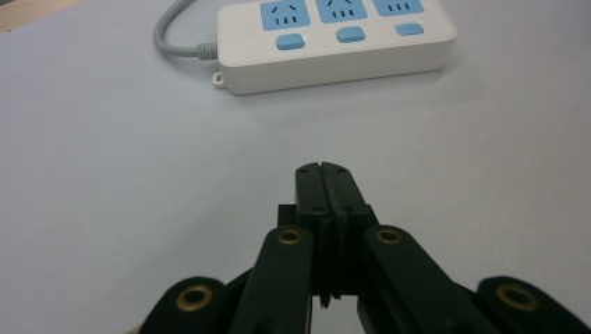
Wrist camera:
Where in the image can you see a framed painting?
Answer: No framed painting in view, so I can't say.
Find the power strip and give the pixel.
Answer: (333, 39)
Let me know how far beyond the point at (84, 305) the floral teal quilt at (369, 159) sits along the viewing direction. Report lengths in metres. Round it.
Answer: I don't see a floral teal quilt.
